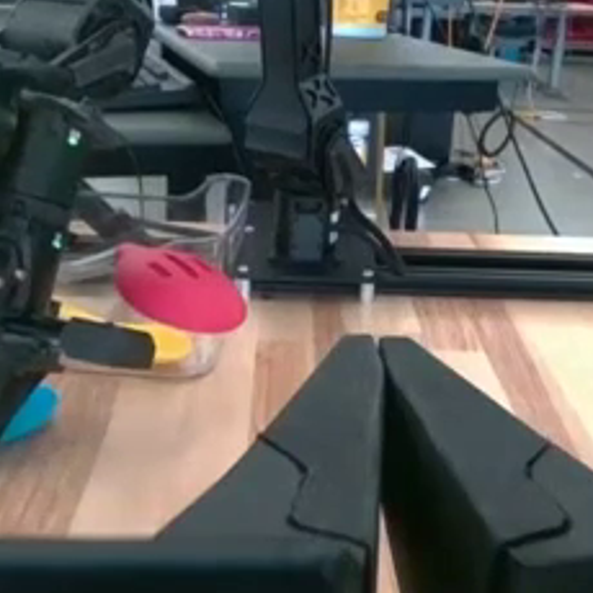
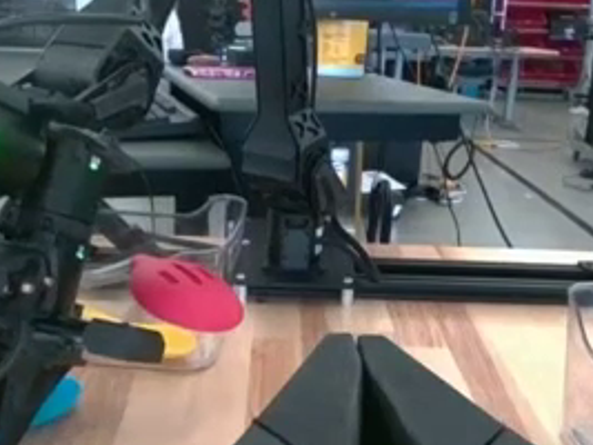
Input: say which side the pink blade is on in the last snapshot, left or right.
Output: Left
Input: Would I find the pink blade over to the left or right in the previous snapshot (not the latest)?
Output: Left
